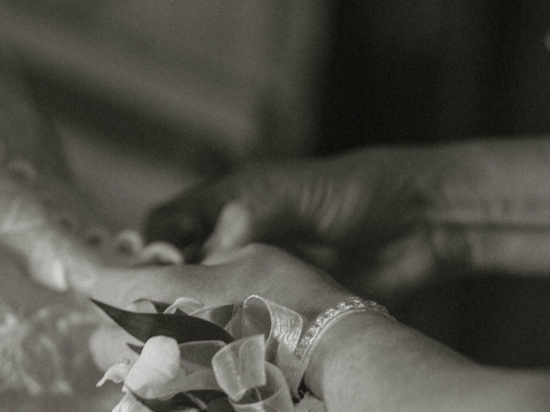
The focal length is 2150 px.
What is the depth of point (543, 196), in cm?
119.3
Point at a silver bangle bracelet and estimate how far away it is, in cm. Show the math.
Pixel: (328, 323)
Opposite edges: (296, 355), (371, 299)
Apparent span = sqrt((371 - 296)^2 + (355 - 299)^2) = 94 px
True span ≈ 4.2 cm
Distance from the camera = focal length * true span / apparent span = 2150 * 4.2 / 94 = 96.1 cm
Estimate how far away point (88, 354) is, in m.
1.131
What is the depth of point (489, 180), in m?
1.205
